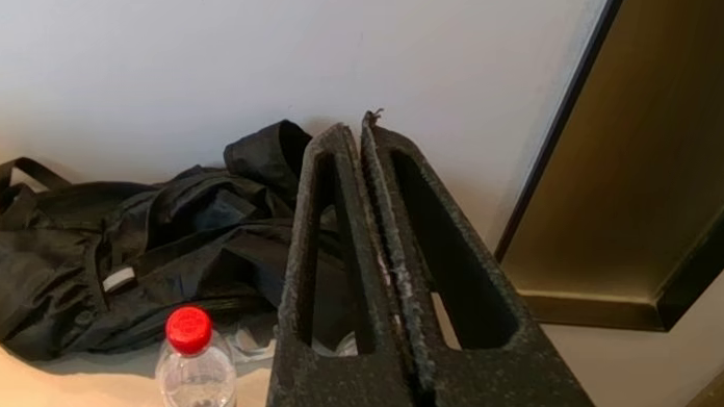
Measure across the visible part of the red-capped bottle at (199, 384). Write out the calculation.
Real span: about 5.8 cm
Endpoints: (162, 395), (235, 375)
Span in pixels = sqrt((235 - 162)^2 + (395 - 375)^2) = 76 px
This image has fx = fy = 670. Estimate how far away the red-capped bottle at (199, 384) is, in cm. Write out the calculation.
Depth = focal length * real span / span in pixels = 670 * 5.8 / 76 = 51.1 cm
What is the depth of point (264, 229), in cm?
62.4
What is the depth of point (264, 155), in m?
0.68
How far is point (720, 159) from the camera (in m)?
0.77
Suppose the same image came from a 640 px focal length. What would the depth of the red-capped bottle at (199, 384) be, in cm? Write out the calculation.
Depth = focal length * real span / span in pixels = 640 * 5.8 / 76 = 48.8 cm
